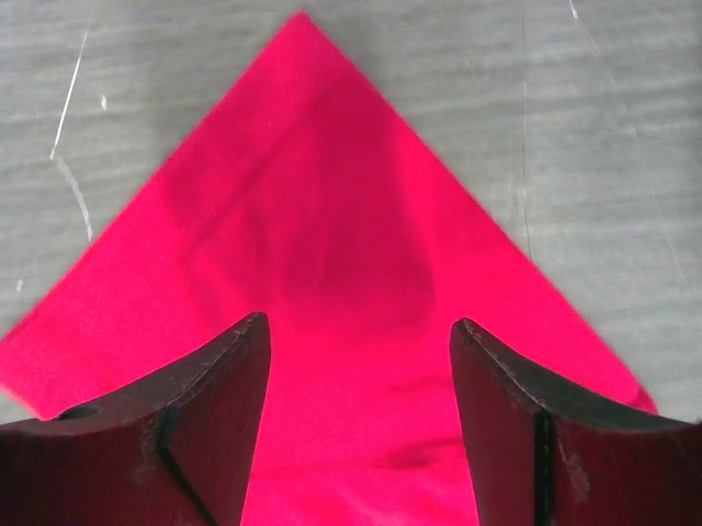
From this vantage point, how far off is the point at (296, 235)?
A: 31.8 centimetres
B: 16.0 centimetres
B
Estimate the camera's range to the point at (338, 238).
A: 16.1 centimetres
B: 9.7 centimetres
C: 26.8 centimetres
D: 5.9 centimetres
A
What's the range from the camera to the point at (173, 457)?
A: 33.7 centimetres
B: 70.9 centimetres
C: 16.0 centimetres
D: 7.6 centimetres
D
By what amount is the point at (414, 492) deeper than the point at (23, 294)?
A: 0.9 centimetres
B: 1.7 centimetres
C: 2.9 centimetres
C
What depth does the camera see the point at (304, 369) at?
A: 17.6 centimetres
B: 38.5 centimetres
A
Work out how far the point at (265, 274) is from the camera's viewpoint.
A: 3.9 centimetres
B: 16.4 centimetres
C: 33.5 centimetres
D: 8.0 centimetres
B
